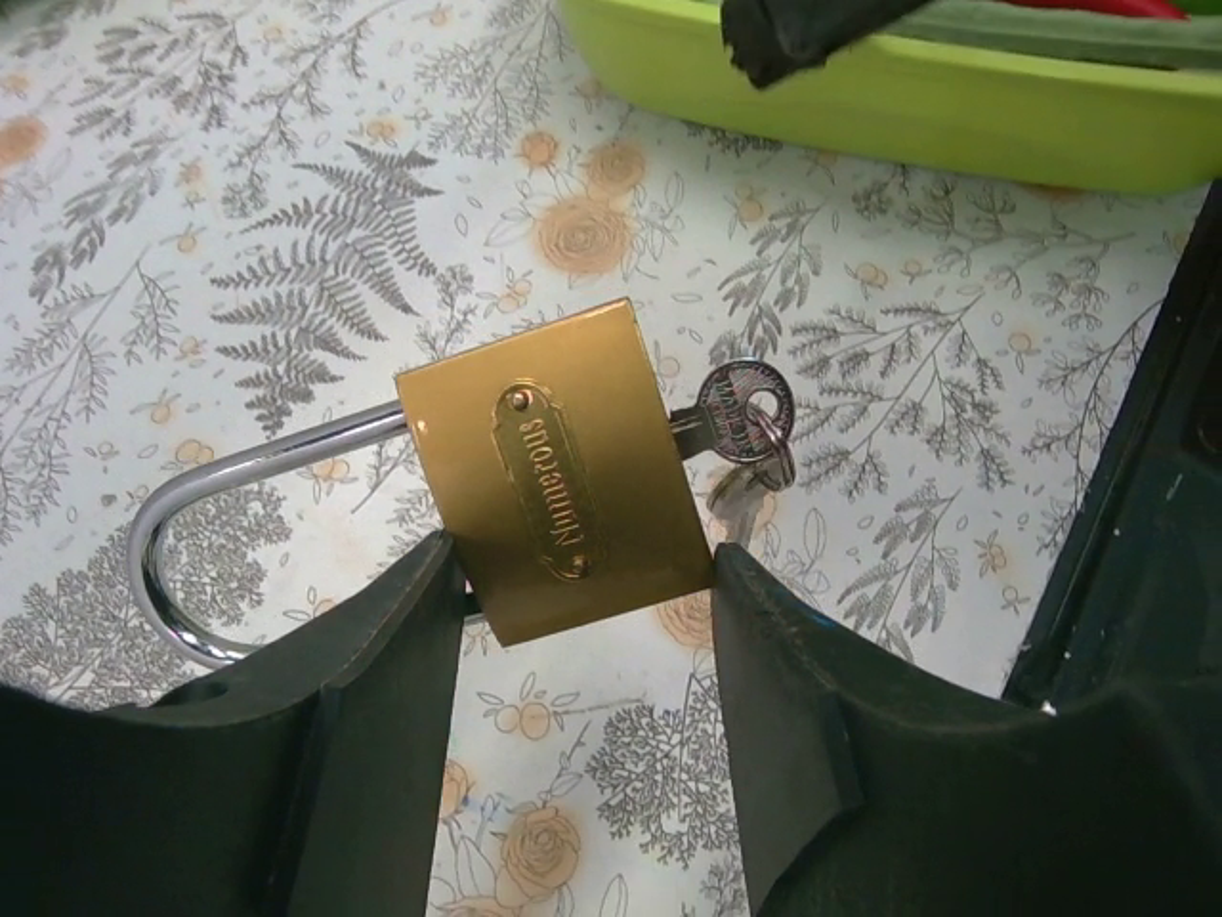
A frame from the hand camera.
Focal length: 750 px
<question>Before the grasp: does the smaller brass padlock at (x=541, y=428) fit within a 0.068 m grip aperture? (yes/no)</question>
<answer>Yes</answer>
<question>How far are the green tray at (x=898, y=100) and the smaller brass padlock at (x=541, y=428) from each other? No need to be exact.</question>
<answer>0.25 m</answer>
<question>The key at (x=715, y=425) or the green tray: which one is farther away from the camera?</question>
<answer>The green tray</answer>
